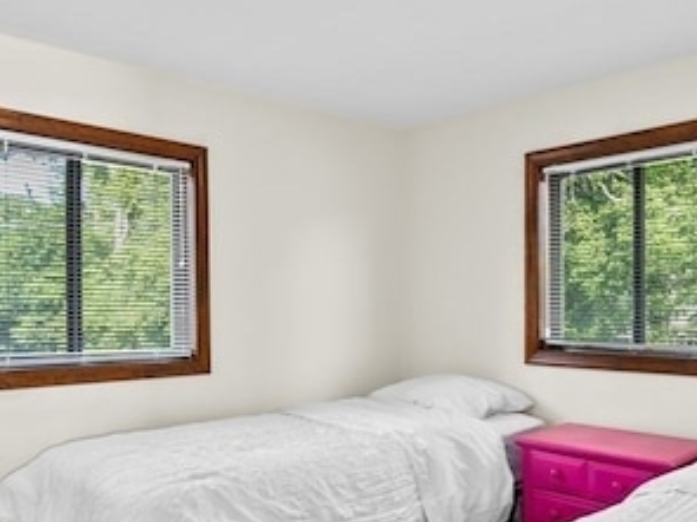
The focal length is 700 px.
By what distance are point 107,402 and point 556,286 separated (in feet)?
7.49

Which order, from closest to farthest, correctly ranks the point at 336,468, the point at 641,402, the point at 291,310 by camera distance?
the point at 336,468
the point at 641,402
the point at 291,310

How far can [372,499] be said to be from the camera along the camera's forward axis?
103 inches

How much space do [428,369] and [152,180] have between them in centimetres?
189

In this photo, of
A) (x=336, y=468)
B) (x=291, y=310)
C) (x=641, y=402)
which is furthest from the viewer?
(x=291, y=310)

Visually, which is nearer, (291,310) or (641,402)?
(641,402)

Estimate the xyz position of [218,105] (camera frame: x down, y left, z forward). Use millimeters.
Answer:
(-774, 638, 3696)

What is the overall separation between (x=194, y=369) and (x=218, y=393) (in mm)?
182

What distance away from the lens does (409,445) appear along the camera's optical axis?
2829 millimetres

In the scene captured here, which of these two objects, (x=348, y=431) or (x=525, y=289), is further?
(x=525, y=289)

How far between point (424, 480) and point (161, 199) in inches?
73.3

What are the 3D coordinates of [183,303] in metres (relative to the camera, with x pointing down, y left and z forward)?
(0.22, 0.81, 3.58)

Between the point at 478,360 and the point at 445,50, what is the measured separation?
1708 millimetres

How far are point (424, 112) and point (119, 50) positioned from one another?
167 centimetres

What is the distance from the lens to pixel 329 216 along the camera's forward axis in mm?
4093

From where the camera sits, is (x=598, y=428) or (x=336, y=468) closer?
(x=336, y=468)

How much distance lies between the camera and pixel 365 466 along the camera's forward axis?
265cm

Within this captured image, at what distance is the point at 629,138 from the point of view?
129 inches

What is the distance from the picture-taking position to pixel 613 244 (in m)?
3.40

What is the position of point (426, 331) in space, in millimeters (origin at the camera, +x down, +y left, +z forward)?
(441, -488, 4249)

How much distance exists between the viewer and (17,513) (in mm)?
2769

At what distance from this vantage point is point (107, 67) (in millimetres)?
3345

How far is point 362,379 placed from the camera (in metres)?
4.17
